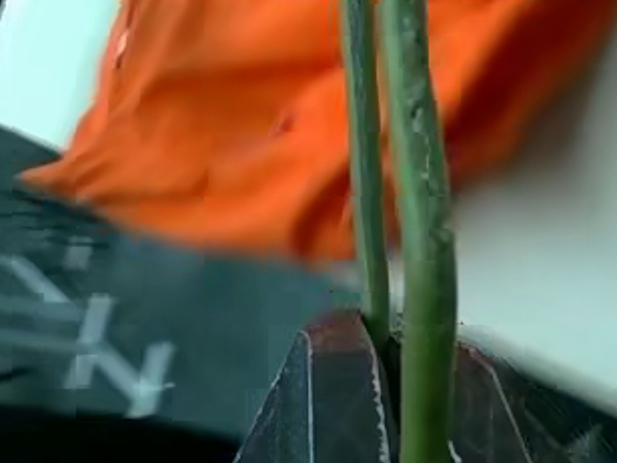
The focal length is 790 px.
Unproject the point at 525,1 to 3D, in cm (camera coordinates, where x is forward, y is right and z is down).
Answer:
(18.9, 5.1, -5.4)

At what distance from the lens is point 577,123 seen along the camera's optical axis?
0.203 metres

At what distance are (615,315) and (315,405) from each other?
5.47 inches

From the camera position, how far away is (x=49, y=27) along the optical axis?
576 mm

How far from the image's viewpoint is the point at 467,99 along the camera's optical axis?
7.83 inches

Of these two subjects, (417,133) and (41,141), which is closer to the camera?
(417,133)

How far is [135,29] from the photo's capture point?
415 mm

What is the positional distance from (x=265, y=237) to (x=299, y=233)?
27 millimetres

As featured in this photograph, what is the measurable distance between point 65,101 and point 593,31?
395 mm

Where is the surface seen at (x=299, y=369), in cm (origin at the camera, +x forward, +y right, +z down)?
(7.1, -0.1, 1.3)

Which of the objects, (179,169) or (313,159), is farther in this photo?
(179,169)

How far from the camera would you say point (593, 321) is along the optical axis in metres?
0.189

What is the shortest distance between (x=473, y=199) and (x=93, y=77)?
0.328m

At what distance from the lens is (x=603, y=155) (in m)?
0.196

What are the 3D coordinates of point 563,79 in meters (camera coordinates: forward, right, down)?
(0.209, 0.067, -0.040)

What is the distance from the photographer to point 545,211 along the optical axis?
20.5 cm

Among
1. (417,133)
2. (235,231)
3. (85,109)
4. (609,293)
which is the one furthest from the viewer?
(85,109)

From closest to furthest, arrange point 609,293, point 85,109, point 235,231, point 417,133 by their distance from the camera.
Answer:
point 417,133
point 609,293
point 235,231
point 85,109

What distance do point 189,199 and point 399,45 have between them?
0.909 ft

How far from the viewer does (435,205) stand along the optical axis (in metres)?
0.061

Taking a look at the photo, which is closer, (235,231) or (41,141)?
(235,231)

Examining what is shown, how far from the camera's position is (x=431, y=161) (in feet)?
0.199

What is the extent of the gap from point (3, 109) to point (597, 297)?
544 millimetres
